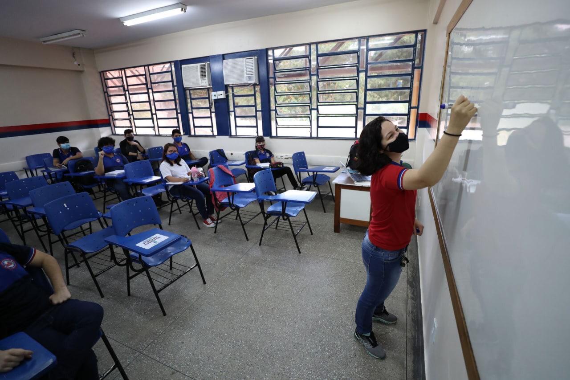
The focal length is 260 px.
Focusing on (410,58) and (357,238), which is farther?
(410,58)

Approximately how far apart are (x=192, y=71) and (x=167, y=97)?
1.22 meters

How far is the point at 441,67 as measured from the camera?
2.90 meters

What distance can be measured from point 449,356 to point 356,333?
3.35 feet

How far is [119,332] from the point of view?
227 centimetres

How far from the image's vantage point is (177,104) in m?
6.84

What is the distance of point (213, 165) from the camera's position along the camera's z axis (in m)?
5.51

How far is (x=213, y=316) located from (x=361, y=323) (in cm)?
132

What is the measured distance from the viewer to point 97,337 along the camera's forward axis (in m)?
1.66

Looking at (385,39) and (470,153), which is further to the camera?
(385,39)

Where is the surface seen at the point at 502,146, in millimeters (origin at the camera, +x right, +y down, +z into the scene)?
(613, -123, 739)

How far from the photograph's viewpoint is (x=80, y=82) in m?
7.64

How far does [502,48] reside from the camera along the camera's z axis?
2.64ft

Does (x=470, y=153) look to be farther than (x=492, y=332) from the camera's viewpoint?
Yes

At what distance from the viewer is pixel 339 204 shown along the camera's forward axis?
12.4ft

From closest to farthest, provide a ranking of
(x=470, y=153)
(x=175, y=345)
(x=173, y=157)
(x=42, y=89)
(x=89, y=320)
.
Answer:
(x=470, y=153) → (x=89, y=320) → (x=175, y=345) → (x=173, y=157) → (x=42, y=89)

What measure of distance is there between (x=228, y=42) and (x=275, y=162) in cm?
285

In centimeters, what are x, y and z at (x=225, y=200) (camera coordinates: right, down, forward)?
(-89, 15, 394)

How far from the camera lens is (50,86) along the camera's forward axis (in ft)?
22.9

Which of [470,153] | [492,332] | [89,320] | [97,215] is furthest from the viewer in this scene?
[97,215]

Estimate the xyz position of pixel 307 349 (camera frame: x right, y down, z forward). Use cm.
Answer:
(17, 123, 203)

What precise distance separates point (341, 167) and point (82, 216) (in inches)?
167

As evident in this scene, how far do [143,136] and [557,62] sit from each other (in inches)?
337
